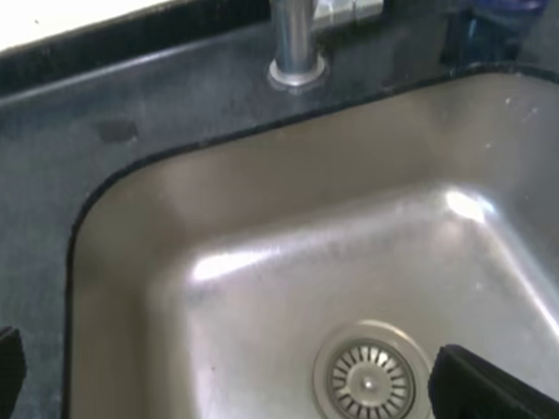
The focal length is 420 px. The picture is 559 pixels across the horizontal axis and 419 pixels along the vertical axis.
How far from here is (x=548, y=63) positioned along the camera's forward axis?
389 mm

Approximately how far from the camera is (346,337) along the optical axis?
0.469 metres

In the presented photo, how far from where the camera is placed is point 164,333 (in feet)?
1.494

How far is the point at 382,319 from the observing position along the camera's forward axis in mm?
476

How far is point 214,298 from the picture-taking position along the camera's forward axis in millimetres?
489

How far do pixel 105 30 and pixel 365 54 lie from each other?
256mm

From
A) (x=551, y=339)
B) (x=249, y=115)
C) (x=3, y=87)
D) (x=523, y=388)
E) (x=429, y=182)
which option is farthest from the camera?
(x=429, y=182)

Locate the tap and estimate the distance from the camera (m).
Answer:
(296, 34), 0.360 m

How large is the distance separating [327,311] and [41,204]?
1.034 feet

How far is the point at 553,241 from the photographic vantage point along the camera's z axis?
454 mm

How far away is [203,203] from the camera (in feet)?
1.423

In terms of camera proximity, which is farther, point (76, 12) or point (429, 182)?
point (429, 182)

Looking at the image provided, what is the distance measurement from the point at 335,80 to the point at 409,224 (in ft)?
0.701

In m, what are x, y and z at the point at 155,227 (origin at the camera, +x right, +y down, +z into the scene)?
(-0.128, 0.019, 0.425)

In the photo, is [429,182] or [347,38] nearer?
[347,38]

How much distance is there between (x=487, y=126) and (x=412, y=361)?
24.7cm

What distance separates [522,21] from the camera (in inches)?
16.63

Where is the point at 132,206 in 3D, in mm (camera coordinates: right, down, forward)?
(-139, -2, 385)
